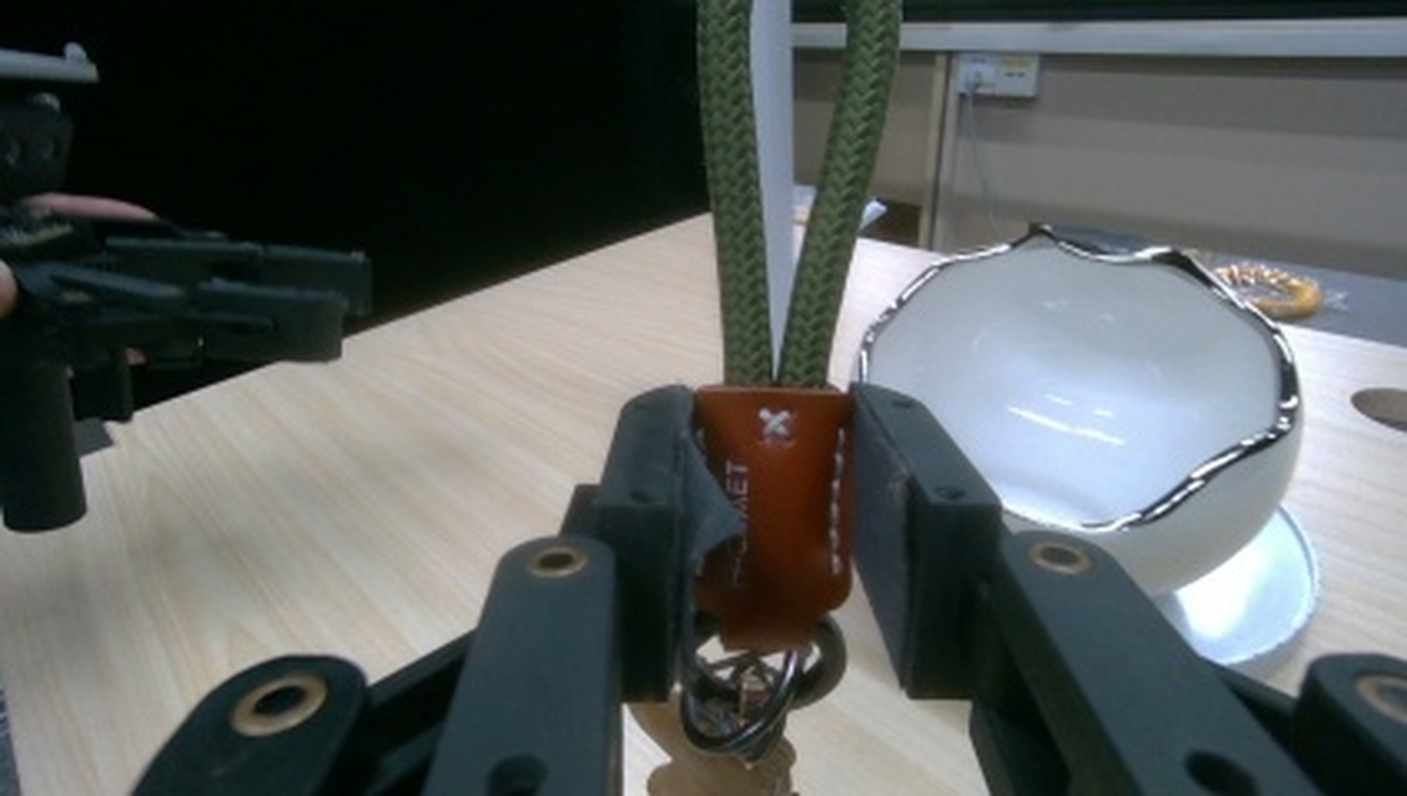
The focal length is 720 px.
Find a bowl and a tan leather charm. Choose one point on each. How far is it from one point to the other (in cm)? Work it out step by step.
Bowl: pixel (1096, 369), depth ≈ 27.3 cm
Tan leather charm: pixel (774, 429), depth ≈ 8.6 cm
Gap across the image ≈ 14.2 cm
Depth gap = 27.3 - 8.6 = 18.7 cm
Total distance = sqrt(gap across the image^2 + depth gap^2) = sqrt(14.2^2 + 18.7^2) = 23.5 cm
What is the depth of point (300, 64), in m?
0.72
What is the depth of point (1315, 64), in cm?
117.8
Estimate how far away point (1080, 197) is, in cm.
152.4
